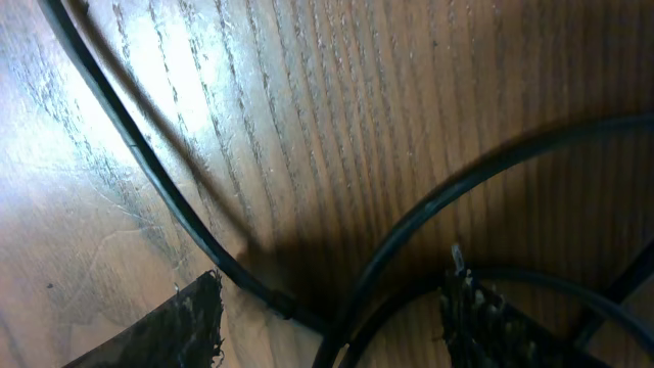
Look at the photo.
- The spot at pixel (51, 254) closer than 7.5 inches to the lens? Yes or no?
= Yes
- Which of the spot at pixel (360, 203) or the spot at pixel (227, 350) is the shorter distance from the camera?
= spot at pixel (360, 203)
- What's the depth of the spot at pixel (297, 161) in this frame (inches)? Round it. Just the number.
= 4
